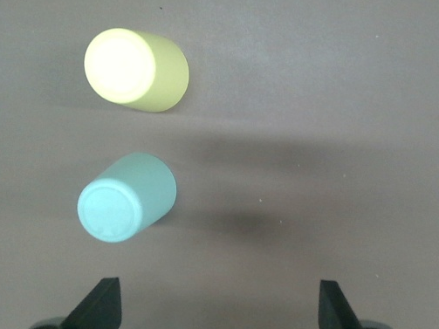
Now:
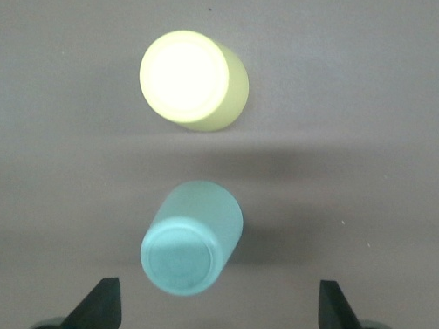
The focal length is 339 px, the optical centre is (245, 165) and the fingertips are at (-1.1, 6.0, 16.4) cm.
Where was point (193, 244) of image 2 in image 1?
[120, 202]
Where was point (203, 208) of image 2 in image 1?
[136, 175]
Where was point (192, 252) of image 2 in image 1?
[118, 209]
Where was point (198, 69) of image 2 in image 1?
[130, 61]
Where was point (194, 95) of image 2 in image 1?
[126, 82]
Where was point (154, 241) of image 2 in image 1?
[89, 195]
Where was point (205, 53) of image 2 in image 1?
[136, 49]
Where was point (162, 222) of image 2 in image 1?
[97, 181]
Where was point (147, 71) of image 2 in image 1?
[90, 58]
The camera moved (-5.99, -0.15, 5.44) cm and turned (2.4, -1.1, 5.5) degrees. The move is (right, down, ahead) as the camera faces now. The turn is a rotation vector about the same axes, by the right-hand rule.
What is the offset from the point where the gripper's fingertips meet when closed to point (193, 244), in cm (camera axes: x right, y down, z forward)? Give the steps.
In image 1: (120, 202)
Lens distortion: small
Without the rotation = (120, 202) rotated by (-2.4, 1.1, -5.5) degrees = (131, 228)
Shift in x = 131 − 193 = -62 px
Pixels from centre = 131 − 245 = -114 px
Depth = (focal length × move right − pixels from centre × move ahead) ÷ shift = (339 × (-5.99) − (-114) × 5.44) ÷ (-62) = (-2030.61 − (-620.16)) ÷ (-62) = -1410.45 ÷ (-62) = 22.7 cm
Right of the camera = (x − centre x) × depth ÷ focal length = (193 − 245) × 22.7 ÷ 339 = -3.5 cm
Down from the camera = (y − centre y) × depth ÷ focal length = (244 − 165) × 22.7 ÷ 339 = 5.3 cm
Offset = (right, down, depth) − fingertips = (-3.5, 5.3, 22.7) − (-1.1, 6.0, 16.4) = (-2.4, -0.7, 6.3) cm
Would the fingertips close on that exact spot? no
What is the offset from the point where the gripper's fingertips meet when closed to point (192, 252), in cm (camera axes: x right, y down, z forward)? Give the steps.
In image 1: (118, 209)
Lens distortion: small
Without the rotation = (118, 209) rotated by (-2.4, 1.1, -5.5) degrees = (130, 235)
Shift in x = 130 − 192 = -62 px
Pixels from centre = 130 − 245 = -115 px
Depth = (focal length × move right − pixels from centre × move ahead) ÷ shift = (339 × (-5.99) − (-115) × 5.44) ÷ (-62) = (-2030.61 − (-625.6)) ÷ (-62) = -1405.01 ÷ (-62) = 22.7 cm
Right of the camera = (x − centre x) × depth ÷ focal length = (192 − 245) × 22.7 ÷ 339 = -3.5 cm
Down from the camera = (y − centre y) × depth ÷ focal length = (252 − 165) × 22.7 ÷ 339 = 5.8 cm
Offset = (right, down, depth) − fingertips = (-3.5, 5.8, 22.7) − (-1.1, 6.0, 16.4) = (-2.4, -0.2, 6.3) cm
Would the fingertips close on that exact spot? no
